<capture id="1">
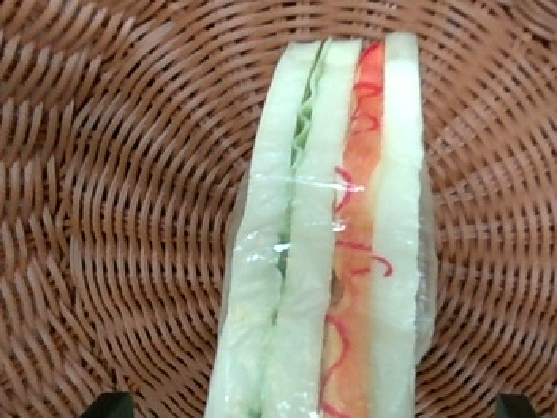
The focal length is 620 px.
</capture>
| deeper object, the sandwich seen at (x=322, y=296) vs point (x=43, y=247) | point (x=43, y=247) |
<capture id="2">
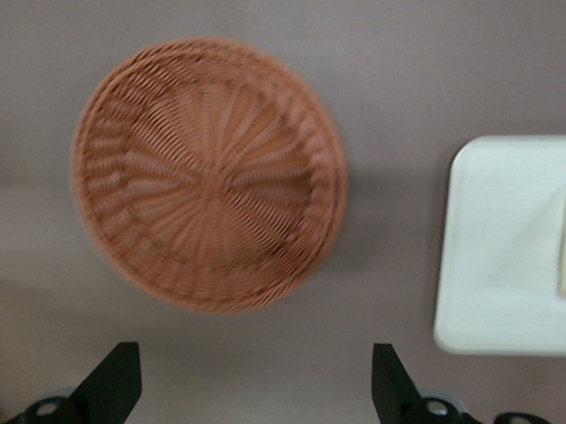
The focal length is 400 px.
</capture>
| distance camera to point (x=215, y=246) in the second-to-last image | 24.8 centimeters |
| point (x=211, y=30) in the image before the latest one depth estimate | 23.2 centimeters |
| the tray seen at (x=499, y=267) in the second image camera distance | 46.6 centimeters |
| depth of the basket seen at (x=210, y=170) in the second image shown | 45.3 centimeters |
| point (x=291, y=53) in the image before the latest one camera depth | 20.8 centimeters |
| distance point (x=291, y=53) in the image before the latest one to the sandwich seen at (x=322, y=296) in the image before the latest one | 9.2 centimeters |
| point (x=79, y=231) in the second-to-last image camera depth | 25.9 centimeters |
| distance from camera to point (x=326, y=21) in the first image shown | 22.2 centimeters |
